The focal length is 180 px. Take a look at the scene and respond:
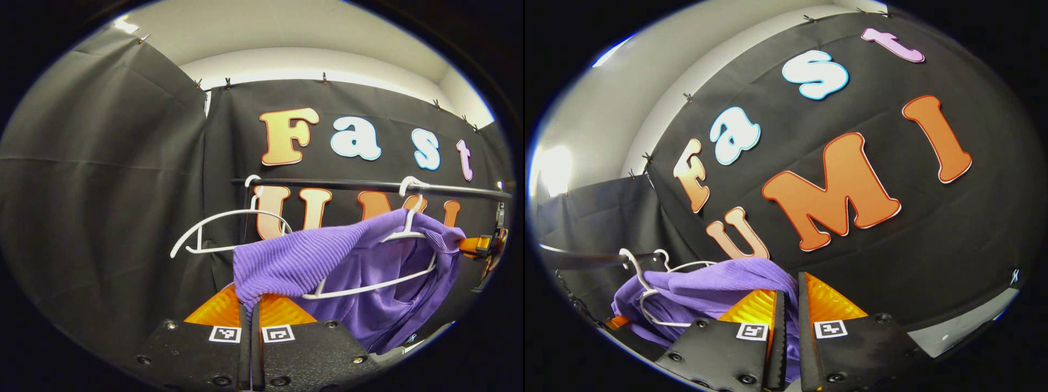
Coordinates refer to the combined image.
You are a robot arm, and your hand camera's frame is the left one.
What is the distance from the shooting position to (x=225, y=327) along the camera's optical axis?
0.201ft

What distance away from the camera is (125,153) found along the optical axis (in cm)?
40.3

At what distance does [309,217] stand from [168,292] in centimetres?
69.9

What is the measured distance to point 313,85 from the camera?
0.763m

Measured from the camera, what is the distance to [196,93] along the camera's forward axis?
84.5 cm

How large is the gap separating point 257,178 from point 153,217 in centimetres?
40.6

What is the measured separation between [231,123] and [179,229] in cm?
67.0

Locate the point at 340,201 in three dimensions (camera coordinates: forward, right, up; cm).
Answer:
(66.2, 32.3, -2.5)

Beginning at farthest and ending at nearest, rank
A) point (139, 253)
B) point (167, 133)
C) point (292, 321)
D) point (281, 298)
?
1. point (167, 133)
2. point (139, 253)
3. point (281, 298)
4. point (292, 321)

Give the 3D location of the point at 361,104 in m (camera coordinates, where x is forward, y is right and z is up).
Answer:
(0.674, 0.530, 0.540)

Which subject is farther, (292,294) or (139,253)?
(139,253)

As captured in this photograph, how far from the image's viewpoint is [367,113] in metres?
0.660

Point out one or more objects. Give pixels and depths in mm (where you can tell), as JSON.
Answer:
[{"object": "empty white hanger", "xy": [224, 231]}, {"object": "clothes rail", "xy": [371, 186], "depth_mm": 244}, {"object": "purple garment", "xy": [338, 261]}]

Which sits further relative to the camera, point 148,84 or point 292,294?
point 148,84

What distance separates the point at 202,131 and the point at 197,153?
7.16 inches

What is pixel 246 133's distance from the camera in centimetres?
81.7

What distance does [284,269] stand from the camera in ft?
0.377

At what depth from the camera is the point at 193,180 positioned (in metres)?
0.781
